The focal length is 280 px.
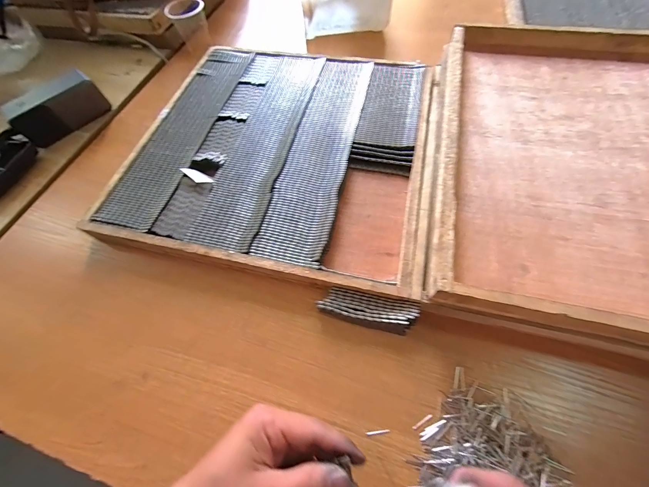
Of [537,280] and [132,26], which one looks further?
[132,26]

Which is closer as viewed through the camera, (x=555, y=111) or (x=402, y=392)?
(x=402, y=392)

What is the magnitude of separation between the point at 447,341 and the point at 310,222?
193 millimetres

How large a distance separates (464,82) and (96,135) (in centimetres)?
57.3

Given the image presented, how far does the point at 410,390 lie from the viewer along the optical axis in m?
0.261

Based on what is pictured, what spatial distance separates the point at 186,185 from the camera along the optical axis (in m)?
0.361

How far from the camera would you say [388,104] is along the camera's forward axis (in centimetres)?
41.0

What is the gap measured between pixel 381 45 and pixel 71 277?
0.654 m

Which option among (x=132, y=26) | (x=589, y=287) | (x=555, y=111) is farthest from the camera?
(x=132, y=26)

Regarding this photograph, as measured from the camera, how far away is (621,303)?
0.728 feet

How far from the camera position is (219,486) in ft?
0.541

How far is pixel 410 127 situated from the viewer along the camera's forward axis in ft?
1.262

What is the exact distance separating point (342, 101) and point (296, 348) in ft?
1.177

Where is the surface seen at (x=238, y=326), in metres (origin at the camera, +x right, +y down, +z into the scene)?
(-0.091, 0.089, 0.294)

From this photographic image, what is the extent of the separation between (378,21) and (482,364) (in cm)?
59.2

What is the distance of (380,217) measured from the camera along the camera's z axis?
343 millimetres

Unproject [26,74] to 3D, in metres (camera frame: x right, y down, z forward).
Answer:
(-0.596, -0.339, 0.552)

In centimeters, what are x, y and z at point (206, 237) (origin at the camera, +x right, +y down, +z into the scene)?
(-13.7, -0.6, 32.0)

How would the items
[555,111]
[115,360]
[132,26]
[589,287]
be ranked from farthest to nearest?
[132,26], [555,111], [115,360], [589,287]

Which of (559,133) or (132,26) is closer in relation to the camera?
(559,133)

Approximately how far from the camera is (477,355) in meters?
0.271

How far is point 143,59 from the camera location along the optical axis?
0.536 metres

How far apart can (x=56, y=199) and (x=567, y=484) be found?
670 millimetres
